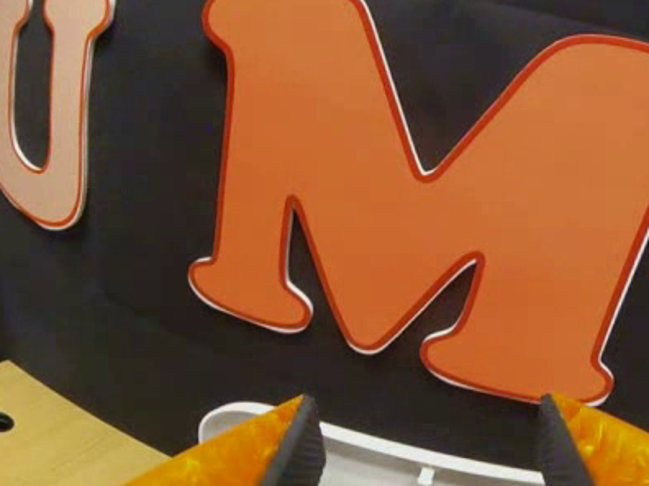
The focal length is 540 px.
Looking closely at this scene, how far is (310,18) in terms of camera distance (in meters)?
0.30

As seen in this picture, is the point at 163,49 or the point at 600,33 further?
the point at 163,49

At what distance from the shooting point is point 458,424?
38.1 cm

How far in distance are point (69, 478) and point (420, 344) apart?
0.55 m

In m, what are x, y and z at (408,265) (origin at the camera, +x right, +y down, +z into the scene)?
(0.053, 0.017, 0.330)

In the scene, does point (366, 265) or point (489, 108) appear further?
point (366, 265)

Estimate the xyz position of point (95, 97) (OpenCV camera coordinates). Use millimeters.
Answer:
(-204, -133, 411)

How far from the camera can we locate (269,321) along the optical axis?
408mm

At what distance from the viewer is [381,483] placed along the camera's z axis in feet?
0.57

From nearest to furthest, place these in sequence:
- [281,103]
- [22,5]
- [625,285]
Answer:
[625,285], [281,103], [22,5]

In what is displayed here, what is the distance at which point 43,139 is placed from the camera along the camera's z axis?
0.47 metres

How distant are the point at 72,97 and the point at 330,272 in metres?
0.30

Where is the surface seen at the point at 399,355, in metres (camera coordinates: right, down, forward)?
(0.051, 0.093, 0.371)

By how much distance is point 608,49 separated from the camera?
0.23 m

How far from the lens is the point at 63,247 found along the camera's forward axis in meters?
0.52

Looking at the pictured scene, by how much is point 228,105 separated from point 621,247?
10.76 inches

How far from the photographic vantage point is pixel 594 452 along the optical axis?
0.339 feet

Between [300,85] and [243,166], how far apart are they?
0.08m

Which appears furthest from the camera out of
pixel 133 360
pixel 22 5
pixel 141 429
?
pixel 141 429

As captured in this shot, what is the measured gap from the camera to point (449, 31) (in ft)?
0.88

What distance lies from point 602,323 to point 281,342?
24.3cm

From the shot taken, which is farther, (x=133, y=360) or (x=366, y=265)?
(x=133, y=360)

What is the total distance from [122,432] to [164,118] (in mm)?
535
